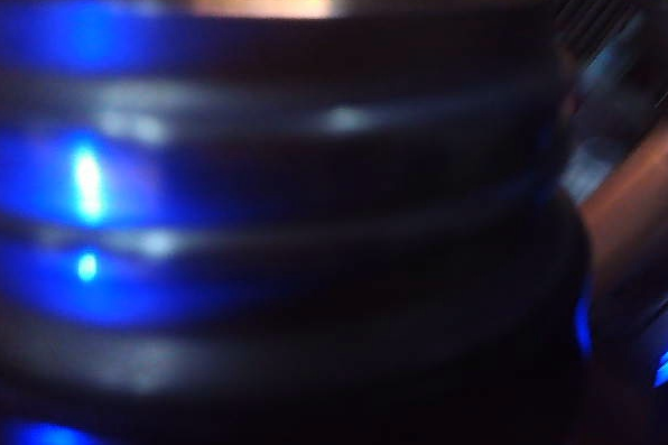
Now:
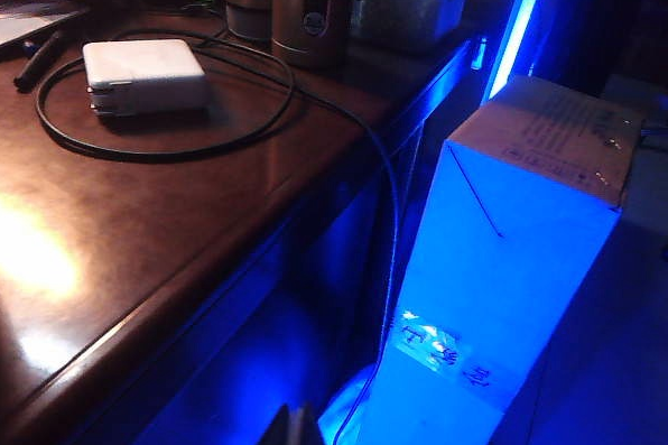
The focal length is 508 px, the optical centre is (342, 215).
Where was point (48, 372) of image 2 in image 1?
out of view
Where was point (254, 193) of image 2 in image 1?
out of view
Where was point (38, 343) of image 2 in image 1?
out of view
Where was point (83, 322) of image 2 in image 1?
out of view
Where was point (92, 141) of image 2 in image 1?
out of view
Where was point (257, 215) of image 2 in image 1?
out of view
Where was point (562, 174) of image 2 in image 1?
out of view
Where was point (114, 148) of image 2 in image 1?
out of view
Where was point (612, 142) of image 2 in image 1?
out of view
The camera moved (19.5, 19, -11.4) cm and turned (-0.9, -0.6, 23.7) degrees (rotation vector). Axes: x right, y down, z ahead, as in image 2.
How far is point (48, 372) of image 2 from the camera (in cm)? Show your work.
In image 1: out of view, so can't triangulate
Depth by eye: about 20.1 cm
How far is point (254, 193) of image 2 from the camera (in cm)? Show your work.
In image 1: out of view, so can't triangulate
Depth by eye: about 31.0 cm
